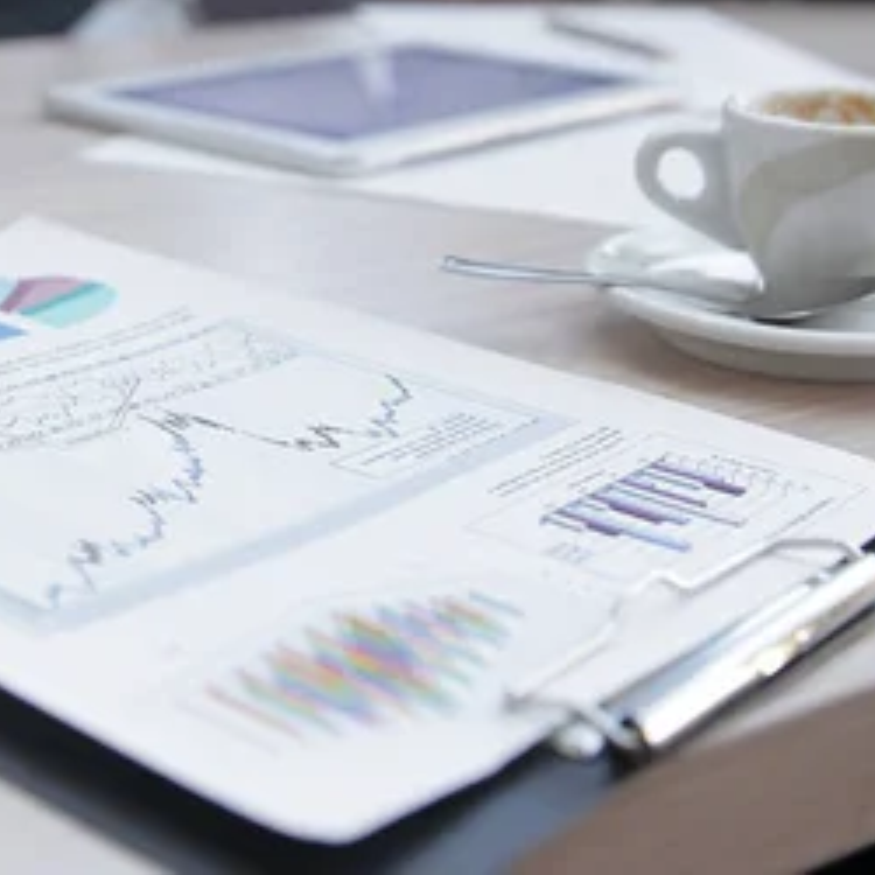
| the financial report document at (190, 505) to the white tablet computer at (355, 106) dist (inches) | 18.7 |
| the white tablet computer overall length (inches) | 10.0 |
